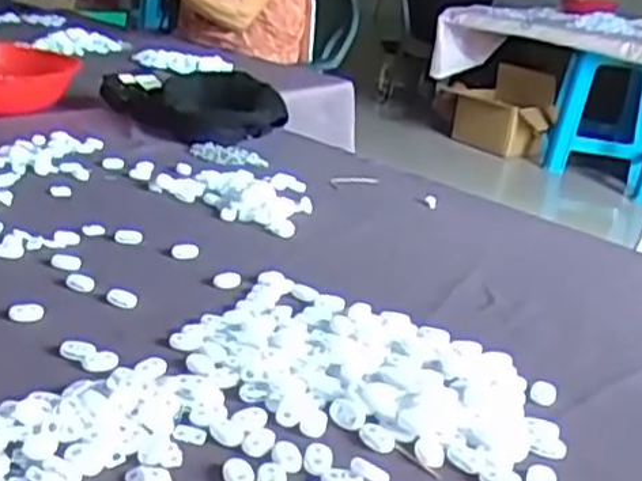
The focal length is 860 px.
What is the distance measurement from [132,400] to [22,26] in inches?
57.75

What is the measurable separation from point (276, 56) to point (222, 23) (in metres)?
0.131

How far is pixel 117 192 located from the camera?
2.772 ft

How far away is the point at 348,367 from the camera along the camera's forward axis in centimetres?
56.1

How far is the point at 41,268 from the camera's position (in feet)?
2.139

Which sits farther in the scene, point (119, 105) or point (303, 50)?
point (303, 50)

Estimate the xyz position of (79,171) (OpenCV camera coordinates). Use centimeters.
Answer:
(-24.9, -7.1, 87.0)

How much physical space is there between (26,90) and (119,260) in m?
0.456

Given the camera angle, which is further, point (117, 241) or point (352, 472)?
point (117, 241)

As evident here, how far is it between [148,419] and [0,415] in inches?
3.20

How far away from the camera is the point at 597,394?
58.7 cm

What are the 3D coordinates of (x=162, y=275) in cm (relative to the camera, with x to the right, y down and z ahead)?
(-12.6, 2.8, 67.3)

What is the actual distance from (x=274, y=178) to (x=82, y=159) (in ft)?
0.682

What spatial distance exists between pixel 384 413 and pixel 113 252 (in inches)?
11.51

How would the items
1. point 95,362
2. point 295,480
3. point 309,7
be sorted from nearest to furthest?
point 295,480 → point 95,362 → point 309,7

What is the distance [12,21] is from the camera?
68.45 inches

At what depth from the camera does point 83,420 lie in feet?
1.521

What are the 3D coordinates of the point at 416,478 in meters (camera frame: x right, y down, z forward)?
(0.052, 0.130, 0.470)

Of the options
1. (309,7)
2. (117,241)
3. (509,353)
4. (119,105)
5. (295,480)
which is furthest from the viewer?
(309,7)

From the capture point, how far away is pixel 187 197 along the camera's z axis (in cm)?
85.8

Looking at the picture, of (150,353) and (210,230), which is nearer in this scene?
(150,353)

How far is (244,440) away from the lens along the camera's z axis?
481 millimetres

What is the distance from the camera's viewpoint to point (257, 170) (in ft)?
3.141
